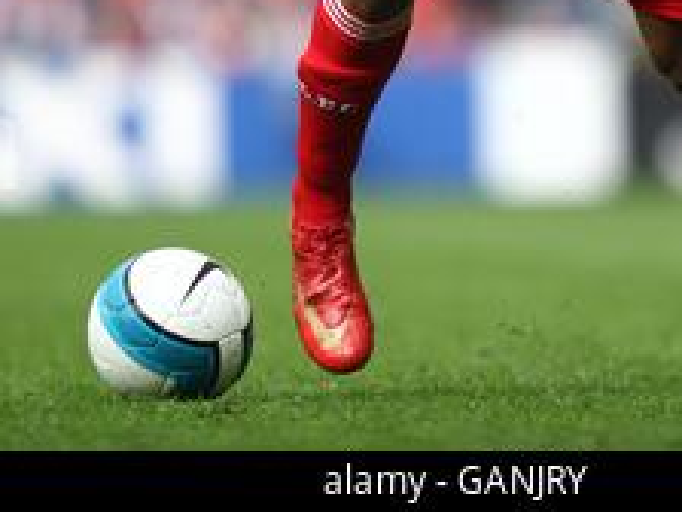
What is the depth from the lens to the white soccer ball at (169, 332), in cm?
1167.2
